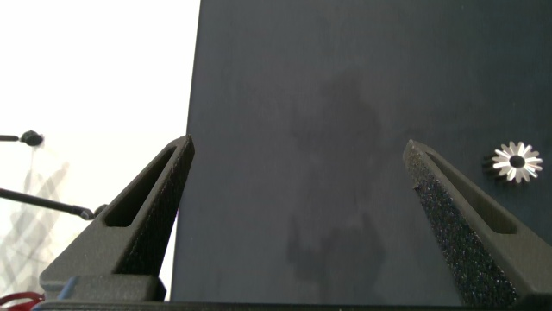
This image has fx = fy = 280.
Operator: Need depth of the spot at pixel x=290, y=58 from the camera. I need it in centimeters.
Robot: It's roughly 47.2cm from the lens.
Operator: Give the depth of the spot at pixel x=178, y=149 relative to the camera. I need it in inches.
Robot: About 4.2in.
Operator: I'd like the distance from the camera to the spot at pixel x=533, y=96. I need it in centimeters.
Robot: The spot at pixel x=533, y=96 sits about 37.1cm away.
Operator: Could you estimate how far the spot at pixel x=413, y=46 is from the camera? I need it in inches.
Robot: 16.8in from the camera.
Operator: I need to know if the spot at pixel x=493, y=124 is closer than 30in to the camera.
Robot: yep
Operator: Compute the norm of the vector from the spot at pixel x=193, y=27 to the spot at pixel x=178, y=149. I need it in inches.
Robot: Approximately 20.1in.
